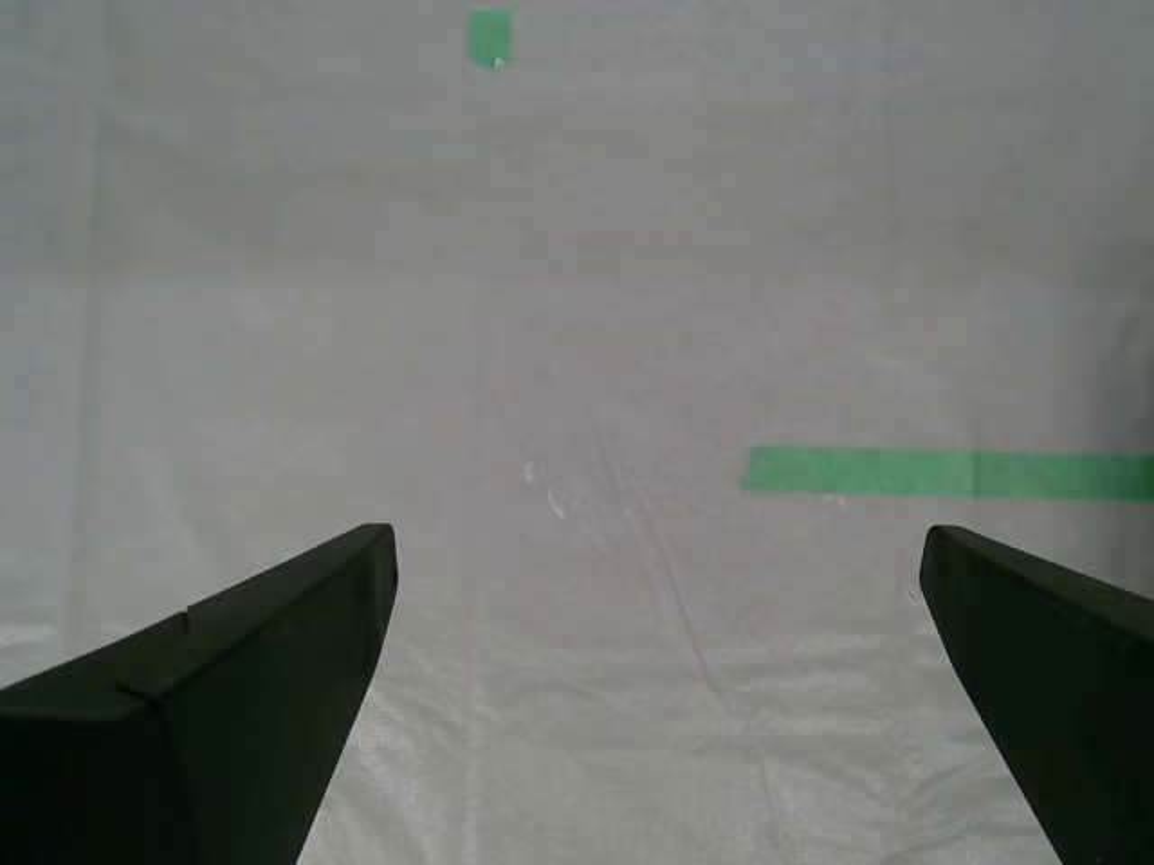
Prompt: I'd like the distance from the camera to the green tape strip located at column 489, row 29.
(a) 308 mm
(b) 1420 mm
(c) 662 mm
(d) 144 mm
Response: (a)

